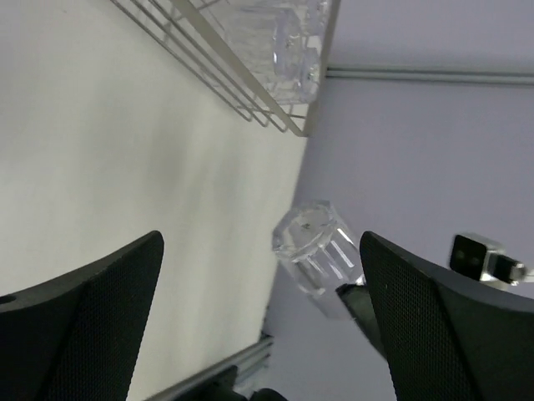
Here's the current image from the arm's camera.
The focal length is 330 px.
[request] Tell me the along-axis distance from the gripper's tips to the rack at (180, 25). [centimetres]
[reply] 27.5 cm
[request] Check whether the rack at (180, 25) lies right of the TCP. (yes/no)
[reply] no
